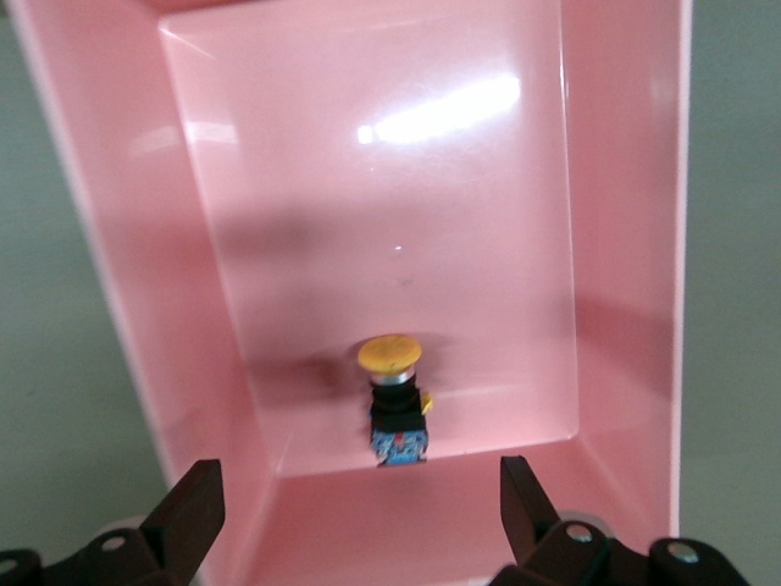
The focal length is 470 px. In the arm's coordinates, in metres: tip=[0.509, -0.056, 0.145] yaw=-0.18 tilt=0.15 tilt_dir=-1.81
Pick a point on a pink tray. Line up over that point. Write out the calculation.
Pink tray: pixel (616, 219)
Spot straight below the gripper: (375, 329)
Offset right in the picture ≈ 0.126 m
Offset up in the picture ≈ 0.074 m
Picture right, in the arm's axes = (cos(yaw), sin(yaw)) = (cos(-0.18), sin(-0.18)) = (0.984, -0.179)
Picture up, in the arm's axes = (-sin(yaw), cos(yaw)) = (0.179, 0.984)
Move = offset right × picture right + offset up × picture up = 0.126 × (0.984, -0.179) + 0.074 × (0.179, 0.984) = (0.137, 0.050) m
Goal = tip + move = (0.509, -0.056) + (0.137, 0.050) = (0.646, -0.006) m
Distance to move = √(0.137² + 0.050²) = 0.146 m
Already lined up (within 0.02 m)? 0.146 ≥ 0.02, so no
